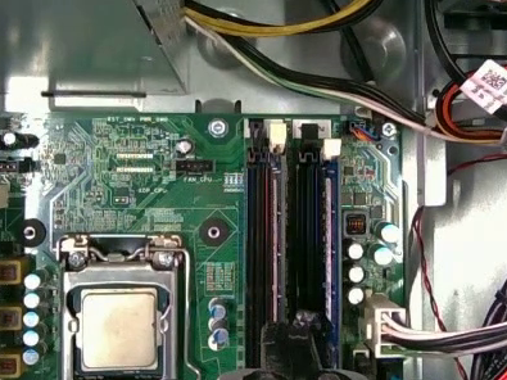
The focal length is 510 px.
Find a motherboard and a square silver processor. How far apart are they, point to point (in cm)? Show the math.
Motherboard: pixel (54, 263), depth ≈ 20.7 cm
Square silver processor: pixel (120, 340), depth ≈ 20.3 cm
Gap across the image ≈ 4.1 cm
Depth gap = 20.7 − 20.3 = 0.4 cm
Total distance = √(gap across the image² + depth gap²) = √(4.1² + 0.4²) = 4.1 cm
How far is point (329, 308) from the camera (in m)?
0.196
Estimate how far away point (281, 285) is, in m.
0.207
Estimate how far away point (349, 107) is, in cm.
22.2
